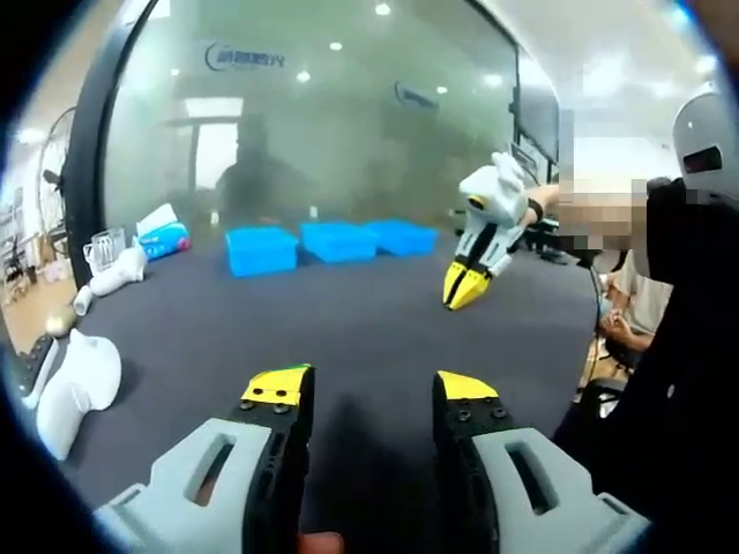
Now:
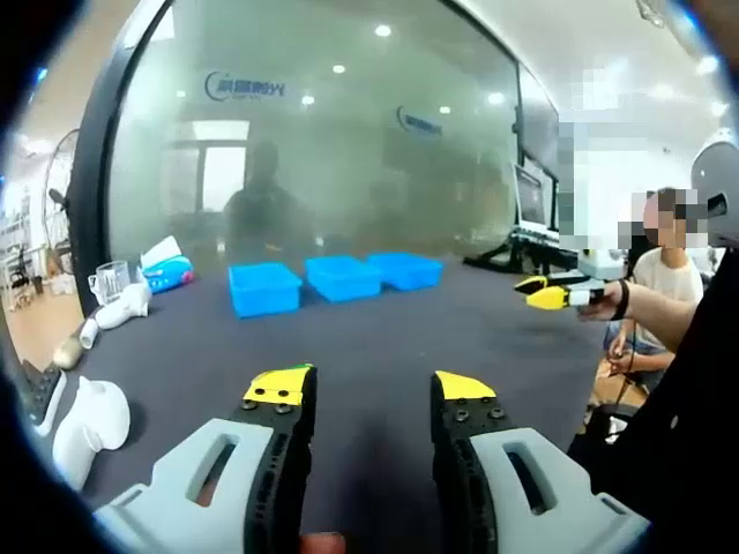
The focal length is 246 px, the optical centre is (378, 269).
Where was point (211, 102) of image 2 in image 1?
[211, 72]
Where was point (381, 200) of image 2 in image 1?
[377, 171]
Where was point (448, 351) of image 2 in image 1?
[444, 310]
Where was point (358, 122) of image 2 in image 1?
[355, 96]
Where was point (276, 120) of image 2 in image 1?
[274, 93]
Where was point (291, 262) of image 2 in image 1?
[287, 226]
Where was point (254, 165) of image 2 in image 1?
[249, 139]
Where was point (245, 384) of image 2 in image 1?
[241, 339]
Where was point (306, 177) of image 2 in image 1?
[303, 147]
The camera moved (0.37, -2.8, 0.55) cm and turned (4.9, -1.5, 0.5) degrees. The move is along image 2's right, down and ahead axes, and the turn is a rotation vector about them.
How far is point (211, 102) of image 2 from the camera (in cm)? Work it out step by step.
In image 1: (211, 72)
Lens distortion: too large to triangulate
Depth by eye ≈ 42.0 cm
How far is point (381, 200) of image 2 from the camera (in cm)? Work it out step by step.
In image 1: (377, 171)
Lens distortion: small
Corrected for the turn = (377, 171) rotated by (-4.9, 1.5, -0.5) degrees = (383, 195)
Shift in y = 195 − 200 = -5 px, too small to triangulate
Depth by eye ≈ 78.9 cm
